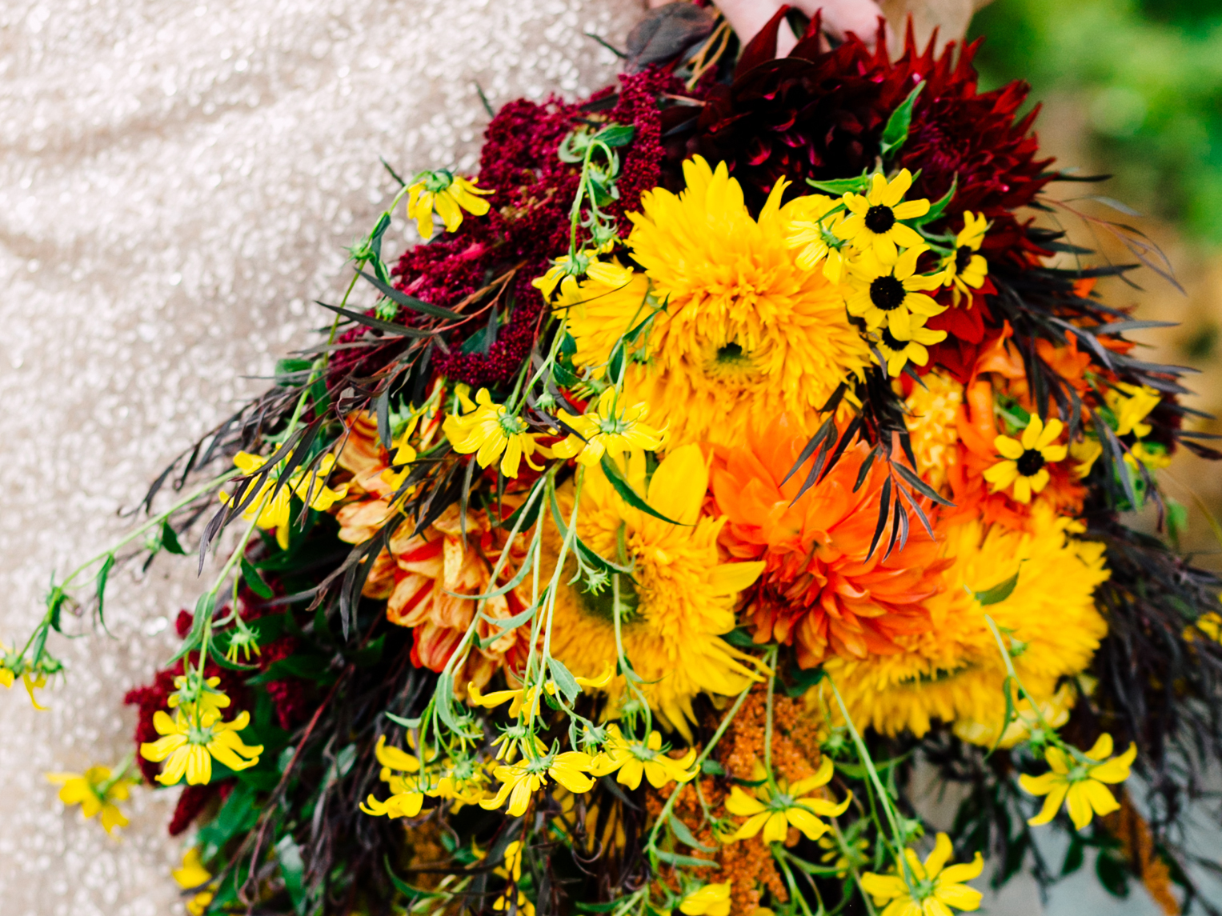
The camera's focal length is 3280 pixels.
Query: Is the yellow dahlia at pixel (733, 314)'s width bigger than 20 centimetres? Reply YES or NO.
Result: NO
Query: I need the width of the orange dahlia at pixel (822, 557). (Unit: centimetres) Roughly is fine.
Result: 9 centimetres
